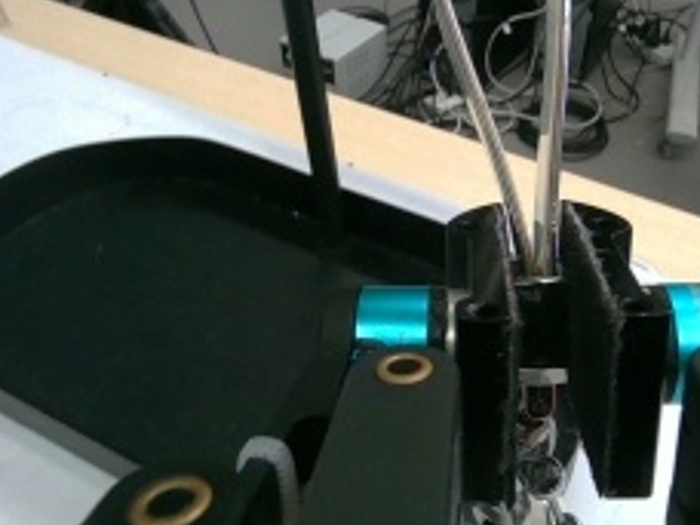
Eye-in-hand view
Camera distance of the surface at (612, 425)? Somewhere near 3.2 in.
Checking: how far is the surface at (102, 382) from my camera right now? 11.2 in or so.
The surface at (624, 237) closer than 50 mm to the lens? No.
